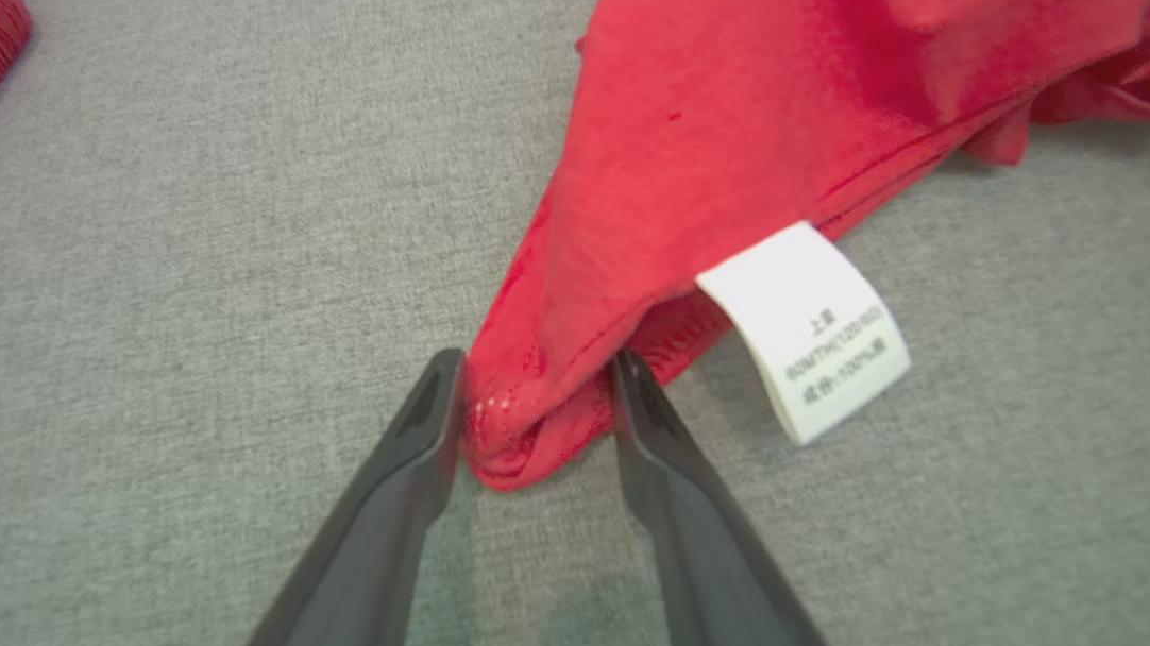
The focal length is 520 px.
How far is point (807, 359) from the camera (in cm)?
8.0
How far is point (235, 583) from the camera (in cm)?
9.5
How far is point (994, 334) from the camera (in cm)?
10.5
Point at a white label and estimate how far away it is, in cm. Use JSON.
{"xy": [806, 329], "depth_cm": 8.1}
